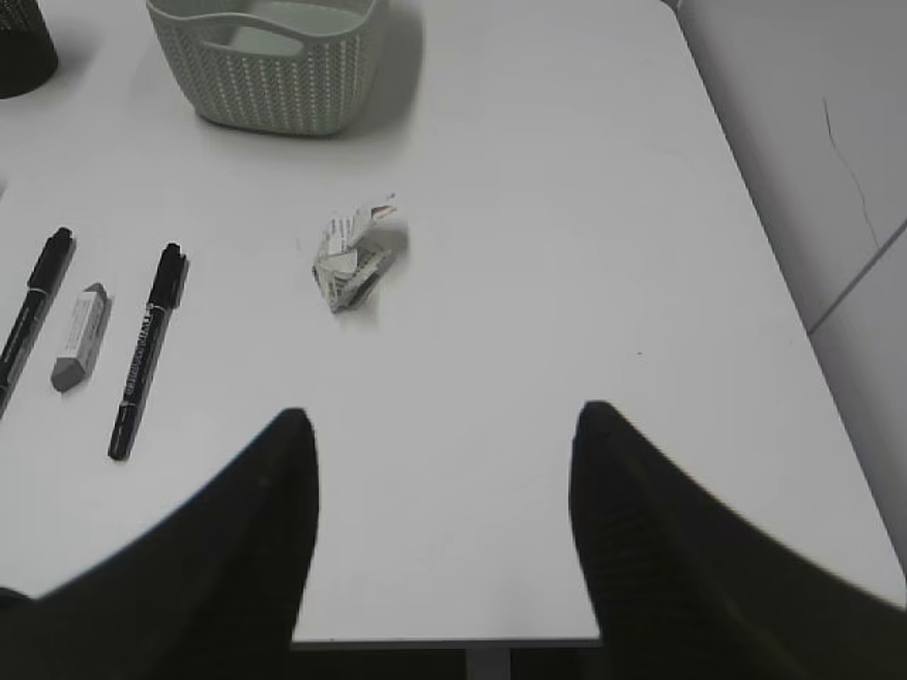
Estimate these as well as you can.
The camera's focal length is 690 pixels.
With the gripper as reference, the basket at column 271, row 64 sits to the left.
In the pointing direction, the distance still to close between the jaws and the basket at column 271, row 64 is 37 cm.
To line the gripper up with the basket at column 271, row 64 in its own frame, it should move 11 cm left and 3 cm up.
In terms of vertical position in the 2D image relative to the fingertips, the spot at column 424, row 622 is further down.
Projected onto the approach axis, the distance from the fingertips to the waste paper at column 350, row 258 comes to 30 cm.
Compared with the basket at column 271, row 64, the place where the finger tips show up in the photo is lower.
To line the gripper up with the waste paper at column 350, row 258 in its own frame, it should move 6 cm left and 7 cm down.
